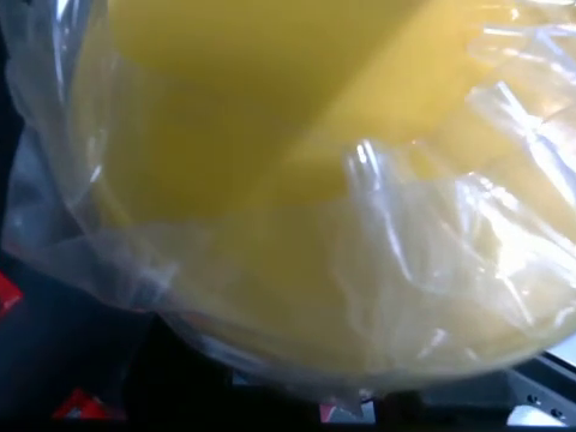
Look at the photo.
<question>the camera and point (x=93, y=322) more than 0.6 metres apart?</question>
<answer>No</answer>
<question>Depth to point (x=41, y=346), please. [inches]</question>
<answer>12.4</answer>
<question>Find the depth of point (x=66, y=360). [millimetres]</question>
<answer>313</answer>
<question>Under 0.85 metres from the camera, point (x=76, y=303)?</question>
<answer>Yes</answer>
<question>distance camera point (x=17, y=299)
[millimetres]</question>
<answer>330</answer>
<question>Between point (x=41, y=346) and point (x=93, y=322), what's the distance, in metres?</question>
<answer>0.044</answer>
